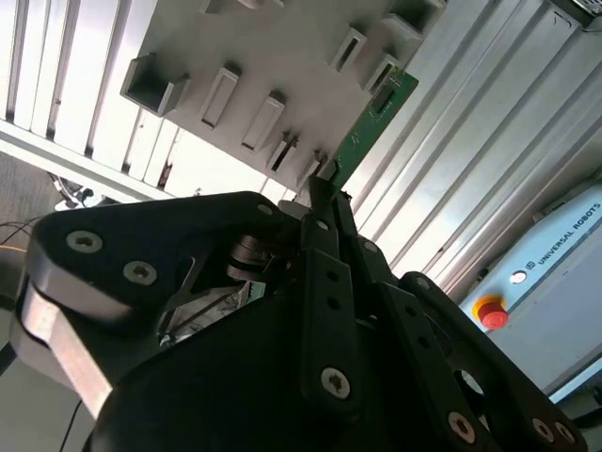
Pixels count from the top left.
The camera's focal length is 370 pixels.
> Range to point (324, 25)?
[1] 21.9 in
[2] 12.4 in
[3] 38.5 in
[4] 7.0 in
2
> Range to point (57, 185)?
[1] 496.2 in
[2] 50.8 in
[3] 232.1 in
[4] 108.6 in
2
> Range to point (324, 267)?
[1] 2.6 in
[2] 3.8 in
2
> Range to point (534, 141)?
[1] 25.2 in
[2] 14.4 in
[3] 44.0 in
2
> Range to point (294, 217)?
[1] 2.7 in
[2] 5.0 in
2
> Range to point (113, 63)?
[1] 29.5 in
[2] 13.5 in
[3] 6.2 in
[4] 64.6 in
2
